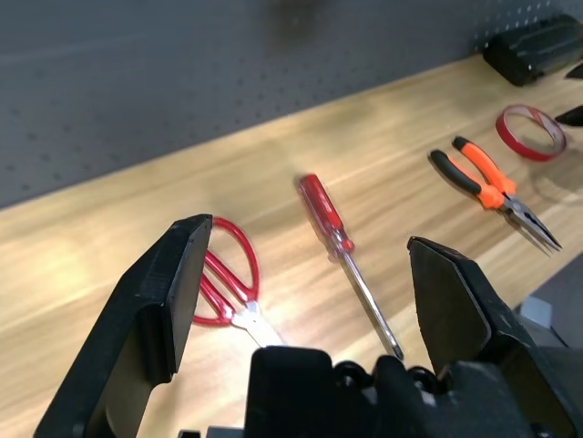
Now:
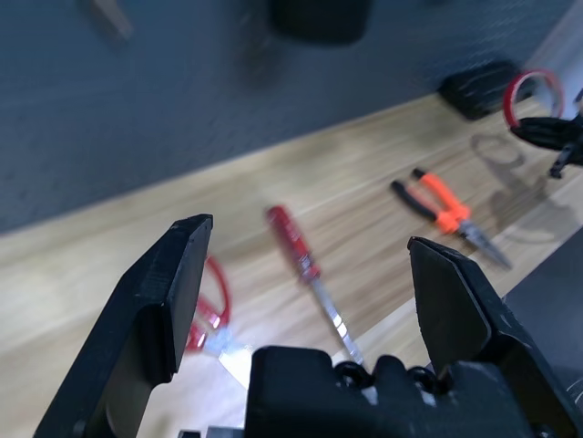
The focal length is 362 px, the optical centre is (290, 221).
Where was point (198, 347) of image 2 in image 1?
[227, 319]
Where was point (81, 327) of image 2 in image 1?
[107, 296]
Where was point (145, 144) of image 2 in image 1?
[171, 105]
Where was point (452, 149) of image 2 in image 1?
[497, 116]
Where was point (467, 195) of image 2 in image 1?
[512, 168]
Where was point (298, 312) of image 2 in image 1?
[330, 288]
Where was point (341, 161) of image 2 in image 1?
[376, 128]
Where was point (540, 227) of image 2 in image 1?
out of view
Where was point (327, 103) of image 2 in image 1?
[364, 63]
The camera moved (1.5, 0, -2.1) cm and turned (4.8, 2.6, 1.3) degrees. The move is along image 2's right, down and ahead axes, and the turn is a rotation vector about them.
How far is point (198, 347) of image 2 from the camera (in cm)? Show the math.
Same point in image 1: (227, 319)
Lens distortion: small
Corrected for the turn = (227, 319) rotated by (-4.8, -2.6, -1.3) degrees = (211, 355)
Disparity in x = 211 − 198 = 13 px
Pixels from centre = 211 − 290 = -79 px
Depth = (focal length × move right − pixels from centre × move ahead) ÷ disparity = (362 × 1.5 − (-79) × (-2.1)) ÷ 13 = (543 − 165.9) ÷ 13 = 377.1 ÷ 13 = 29.0 cm
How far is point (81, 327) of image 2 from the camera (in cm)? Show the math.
Same point in image 1: (107, 296)
Lens distortion: small
Corrected for the turn = (107, 296) rotated by (-4.8, -2.6, -1.3) degrees = (84, 335)
Disparity in y = 335 − 327 = 8 px, too small to triangulate
Depth ≈ 29.5 cm
